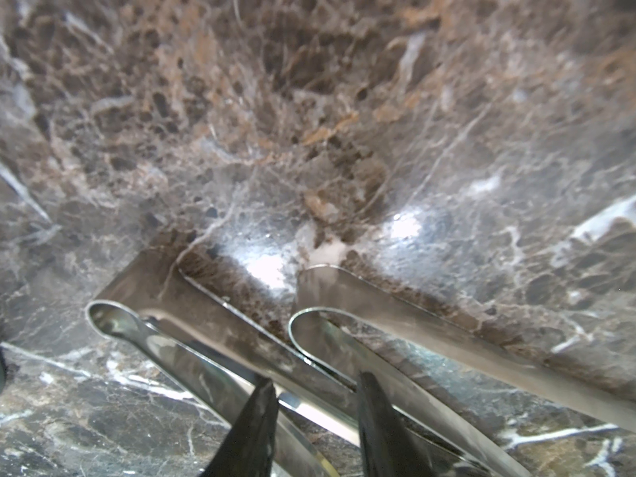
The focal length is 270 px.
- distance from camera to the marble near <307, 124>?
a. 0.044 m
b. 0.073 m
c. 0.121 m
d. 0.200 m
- b
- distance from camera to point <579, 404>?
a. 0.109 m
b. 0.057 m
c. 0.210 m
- a
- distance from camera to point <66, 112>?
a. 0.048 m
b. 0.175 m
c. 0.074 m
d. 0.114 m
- c
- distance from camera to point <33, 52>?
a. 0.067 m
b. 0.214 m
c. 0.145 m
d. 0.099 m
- a
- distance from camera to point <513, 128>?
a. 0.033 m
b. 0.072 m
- b
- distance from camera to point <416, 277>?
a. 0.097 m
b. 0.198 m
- a
